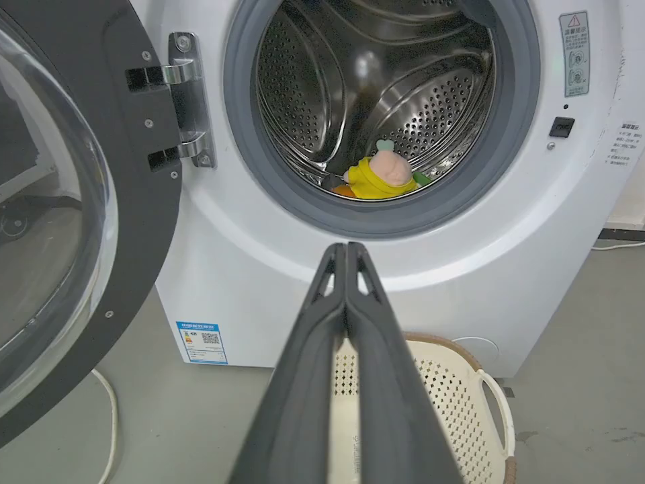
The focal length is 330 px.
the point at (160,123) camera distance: 33 centimeters
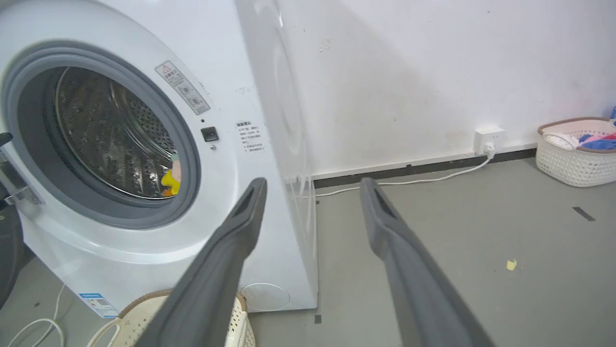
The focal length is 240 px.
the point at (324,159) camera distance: 97 centimeters
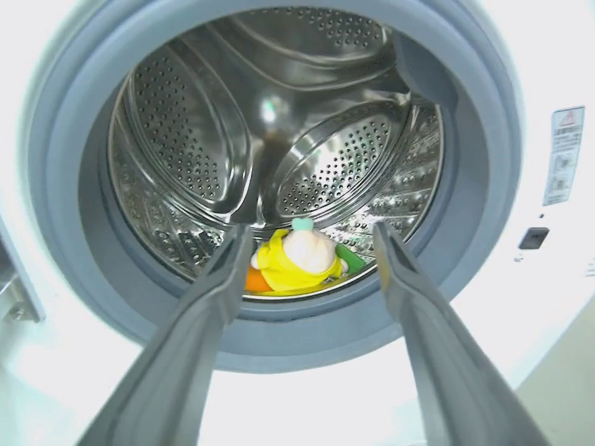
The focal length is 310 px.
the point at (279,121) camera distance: 55 centimeters
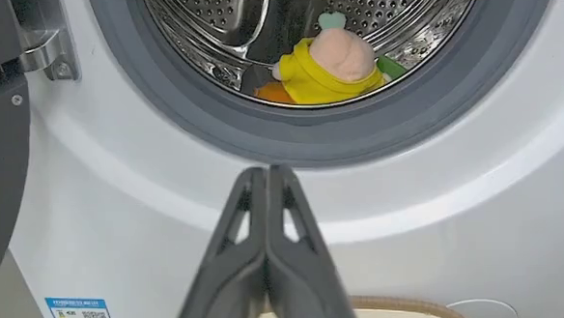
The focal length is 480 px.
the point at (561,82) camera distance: 38 centimeters
